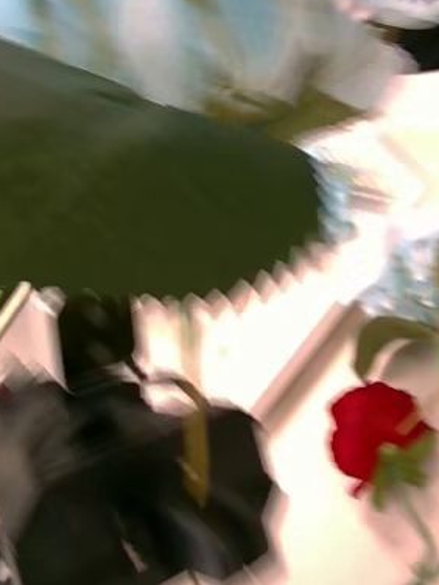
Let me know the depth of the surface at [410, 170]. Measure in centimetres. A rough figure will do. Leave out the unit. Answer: 64
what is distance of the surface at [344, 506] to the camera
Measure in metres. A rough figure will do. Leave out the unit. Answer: 0.53
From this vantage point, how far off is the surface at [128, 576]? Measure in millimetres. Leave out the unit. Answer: 223
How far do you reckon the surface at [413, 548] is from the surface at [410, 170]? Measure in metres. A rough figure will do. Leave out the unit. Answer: 0.37
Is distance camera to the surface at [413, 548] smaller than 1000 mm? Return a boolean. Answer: true
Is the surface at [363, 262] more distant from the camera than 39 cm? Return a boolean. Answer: true
